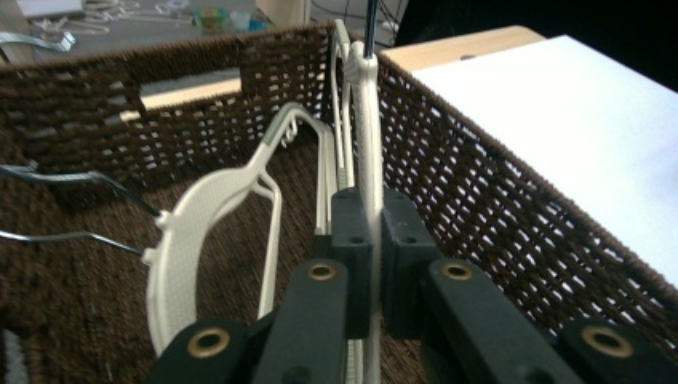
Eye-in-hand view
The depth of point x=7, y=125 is 0.212 metres.
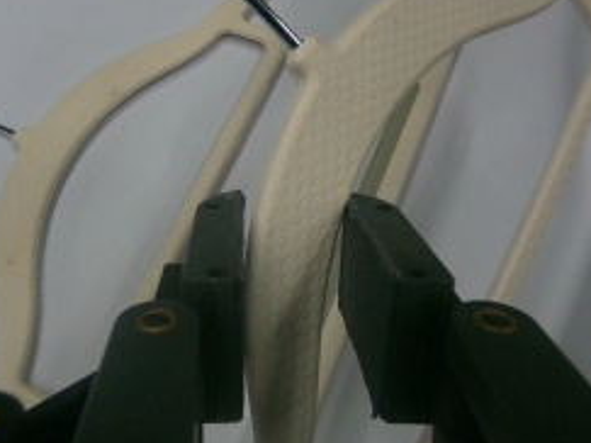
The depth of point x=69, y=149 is 0.182 metres.
